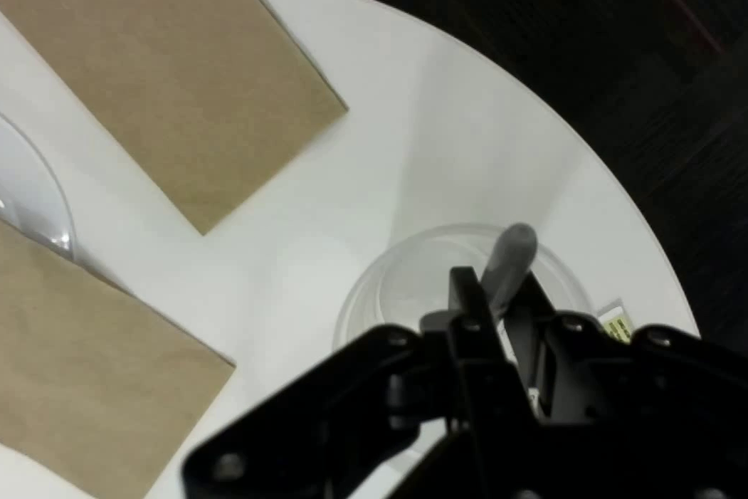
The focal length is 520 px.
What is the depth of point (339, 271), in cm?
28.3
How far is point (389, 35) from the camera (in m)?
0.270
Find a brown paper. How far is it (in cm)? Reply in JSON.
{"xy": [75, 379], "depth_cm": 28.0}
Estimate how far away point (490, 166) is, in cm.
27.9
